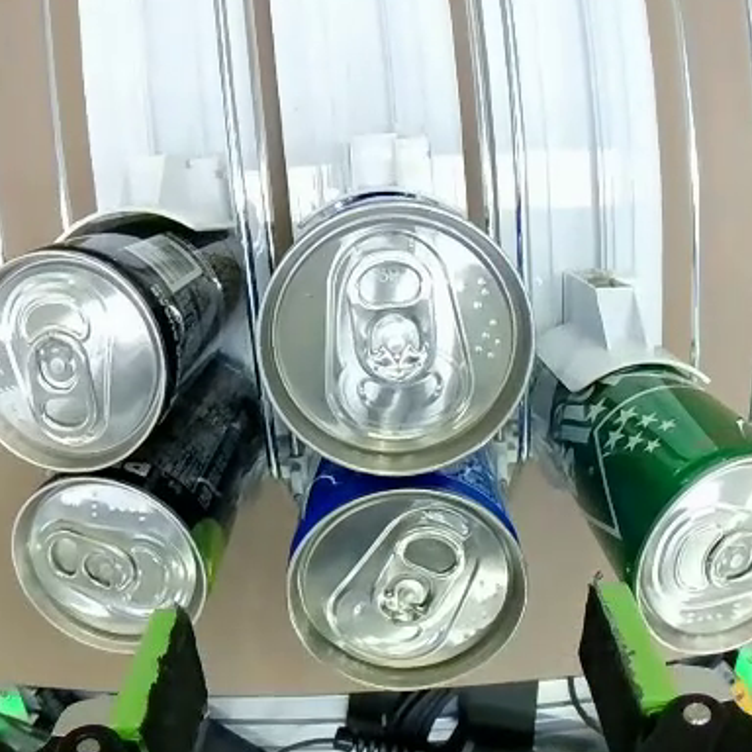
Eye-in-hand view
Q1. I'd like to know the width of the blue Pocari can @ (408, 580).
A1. approx. 4.9 centimetres

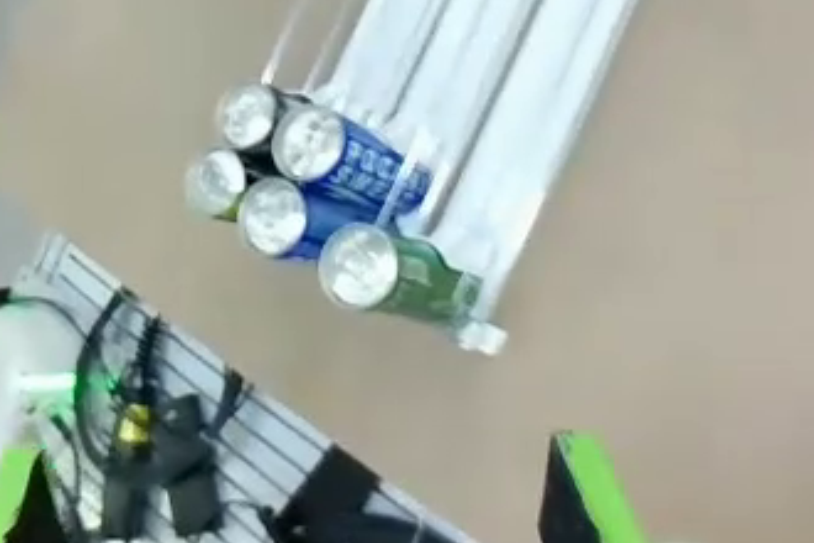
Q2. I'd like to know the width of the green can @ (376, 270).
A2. approx. 4.4 centimetres

